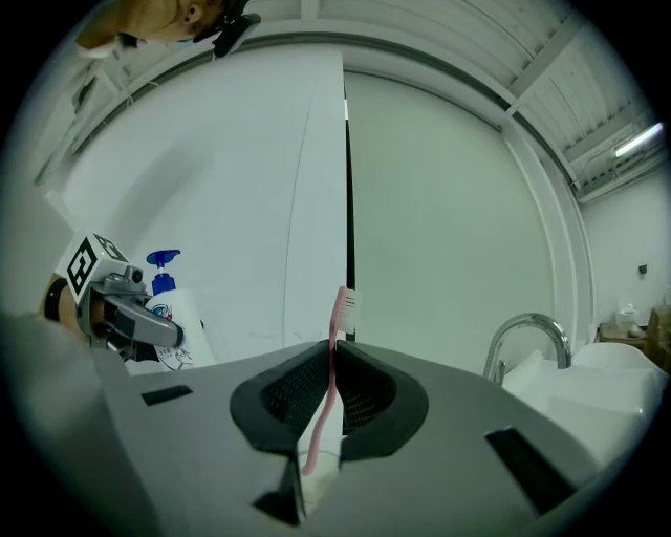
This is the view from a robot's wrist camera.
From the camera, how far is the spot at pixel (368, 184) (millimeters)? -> The camera is 487 millimeters from the spot at pixel (368, 184).
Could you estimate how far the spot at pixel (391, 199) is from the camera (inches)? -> The depth is 19.1 inches.
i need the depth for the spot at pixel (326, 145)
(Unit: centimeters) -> Roughly 29.8 centimeters from the viewpoint.
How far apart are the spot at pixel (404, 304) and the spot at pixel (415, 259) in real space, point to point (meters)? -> Just about 0.142 meters.
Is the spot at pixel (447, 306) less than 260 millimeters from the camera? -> no
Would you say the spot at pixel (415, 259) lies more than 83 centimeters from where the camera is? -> no
